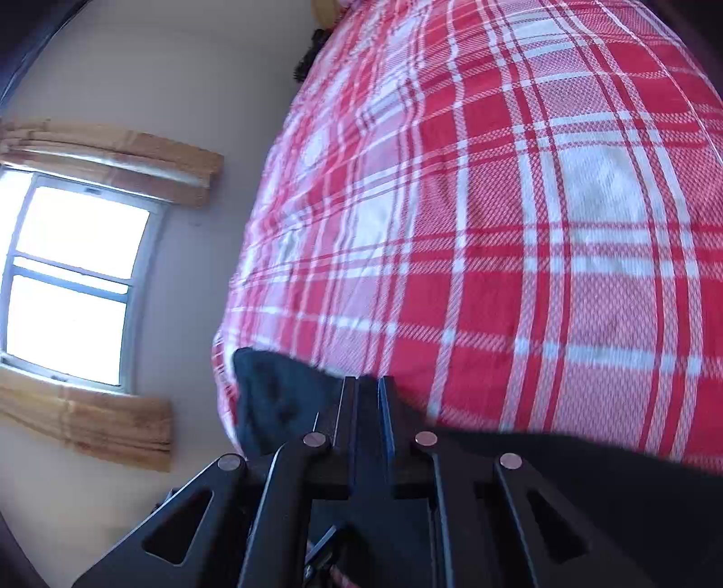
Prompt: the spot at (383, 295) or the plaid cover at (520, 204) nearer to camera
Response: It's the plaid cover at (520, 204).

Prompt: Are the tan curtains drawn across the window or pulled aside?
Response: The tan curtains are pulled aside, leaving the glass uncovered.

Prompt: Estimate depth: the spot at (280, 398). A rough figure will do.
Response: The spot at (280, 398) sits about 10 inches away.

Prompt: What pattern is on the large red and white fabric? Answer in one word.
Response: Plaid

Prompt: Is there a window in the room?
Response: Yes, on the left.

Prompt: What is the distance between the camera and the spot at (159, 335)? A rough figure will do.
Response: Roughly 43 inches.

